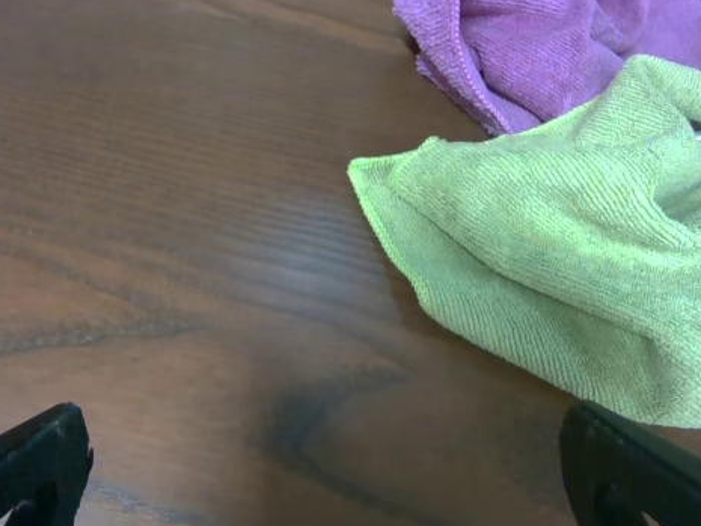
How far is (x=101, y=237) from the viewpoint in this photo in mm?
194

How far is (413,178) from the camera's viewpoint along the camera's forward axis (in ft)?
0.699

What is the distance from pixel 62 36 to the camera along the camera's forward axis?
24.0 cm

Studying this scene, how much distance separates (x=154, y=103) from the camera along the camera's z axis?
0.759ft

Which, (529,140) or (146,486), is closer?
(146,486)

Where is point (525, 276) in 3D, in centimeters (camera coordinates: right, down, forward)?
(6.7, 0.5, 19.5)

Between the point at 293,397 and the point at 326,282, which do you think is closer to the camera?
the point at 293,397

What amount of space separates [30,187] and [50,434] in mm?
159

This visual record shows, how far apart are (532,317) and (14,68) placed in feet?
0.863

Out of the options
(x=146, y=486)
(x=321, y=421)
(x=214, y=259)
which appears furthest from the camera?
(x=214, y=259)

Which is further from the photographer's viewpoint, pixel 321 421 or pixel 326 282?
pixel 326 282

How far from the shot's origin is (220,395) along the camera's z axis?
17.5 cm

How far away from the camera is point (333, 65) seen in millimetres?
266

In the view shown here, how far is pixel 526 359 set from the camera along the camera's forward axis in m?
0.192

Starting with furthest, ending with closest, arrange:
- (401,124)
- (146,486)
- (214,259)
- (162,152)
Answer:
1. (401,124)
2. (162,152)
3. (214,259)
4. (146,486)

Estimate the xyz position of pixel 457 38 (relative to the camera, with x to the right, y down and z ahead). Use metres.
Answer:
(0.048, -0.102, 0.225)

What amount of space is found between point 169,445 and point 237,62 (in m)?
0.191

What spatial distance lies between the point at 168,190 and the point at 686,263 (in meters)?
0.209

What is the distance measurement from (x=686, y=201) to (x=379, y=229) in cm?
12.6

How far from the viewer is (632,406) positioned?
0.190 metres

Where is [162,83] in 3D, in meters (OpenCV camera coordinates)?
(-0.095, -0.090, 0.238)

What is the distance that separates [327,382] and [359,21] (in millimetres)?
213

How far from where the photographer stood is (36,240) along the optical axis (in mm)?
188
